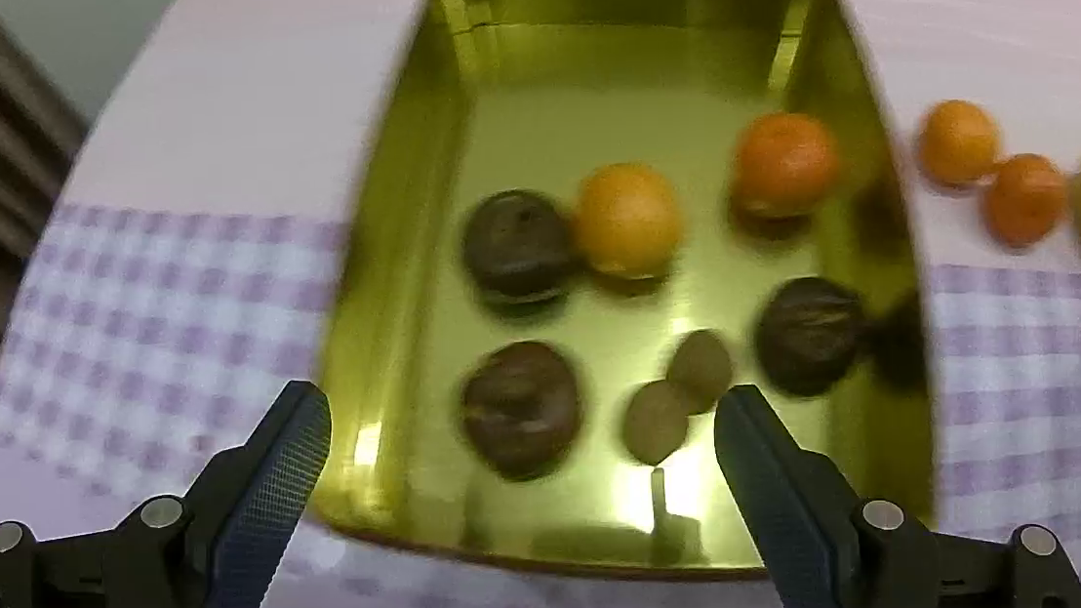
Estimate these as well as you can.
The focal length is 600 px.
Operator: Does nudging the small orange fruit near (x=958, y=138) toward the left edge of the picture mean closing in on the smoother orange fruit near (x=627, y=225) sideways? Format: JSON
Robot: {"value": "yes"}
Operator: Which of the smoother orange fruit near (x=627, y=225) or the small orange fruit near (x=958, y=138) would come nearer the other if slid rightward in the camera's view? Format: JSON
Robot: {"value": "the smoother orange fruit"}
